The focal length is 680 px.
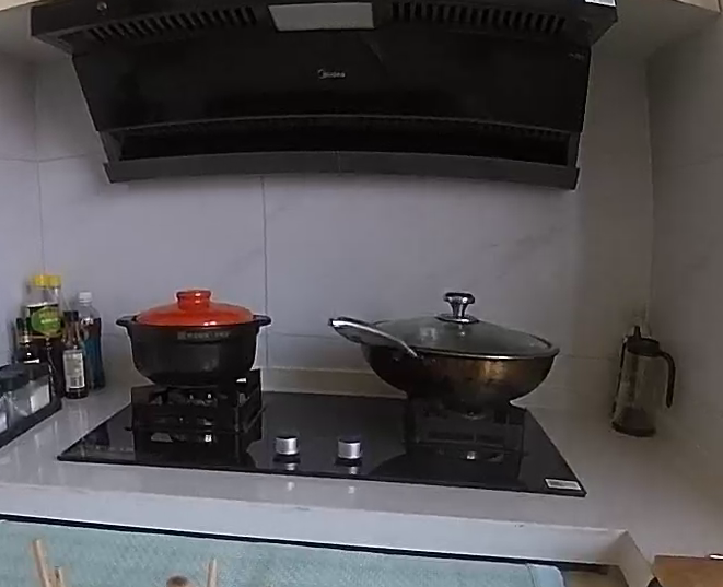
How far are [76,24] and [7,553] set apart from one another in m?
0.81

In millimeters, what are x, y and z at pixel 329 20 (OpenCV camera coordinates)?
(-23, -458, 1058)

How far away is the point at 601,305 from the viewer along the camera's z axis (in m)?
1.33

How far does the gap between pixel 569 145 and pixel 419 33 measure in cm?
33.2

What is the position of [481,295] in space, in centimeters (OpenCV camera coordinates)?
(24.1, -0.5, 134.4)

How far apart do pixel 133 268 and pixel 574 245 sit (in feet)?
2.96

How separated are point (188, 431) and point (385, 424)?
331 millimetres

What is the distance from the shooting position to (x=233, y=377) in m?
1.08

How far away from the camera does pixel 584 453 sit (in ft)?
3.46

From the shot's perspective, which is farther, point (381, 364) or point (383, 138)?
point (383, 138)

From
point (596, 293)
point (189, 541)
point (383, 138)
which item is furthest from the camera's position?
point (596, 293)

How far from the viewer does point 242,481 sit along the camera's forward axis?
2.764 ft

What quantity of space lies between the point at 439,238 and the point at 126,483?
0.79 metres

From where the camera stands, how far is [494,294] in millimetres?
1343

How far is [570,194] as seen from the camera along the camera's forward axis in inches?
51.96

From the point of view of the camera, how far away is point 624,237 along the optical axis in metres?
1.32

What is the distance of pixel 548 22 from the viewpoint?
1.00m

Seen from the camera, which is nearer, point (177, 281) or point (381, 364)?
point (381, 364)

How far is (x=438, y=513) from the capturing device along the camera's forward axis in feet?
2.56

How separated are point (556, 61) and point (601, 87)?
256mm

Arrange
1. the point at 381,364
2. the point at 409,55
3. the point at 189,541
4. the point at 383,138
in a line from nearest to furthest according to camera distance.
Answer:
1. the point at 189,541
2. the point at 381,364
3. the point at 409,55
4. the point at 383,138

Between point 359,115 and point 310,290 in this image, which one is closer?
point 359,115

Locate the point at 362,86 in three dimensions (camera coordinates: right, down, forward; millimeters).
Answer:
(20, -367, 1157)
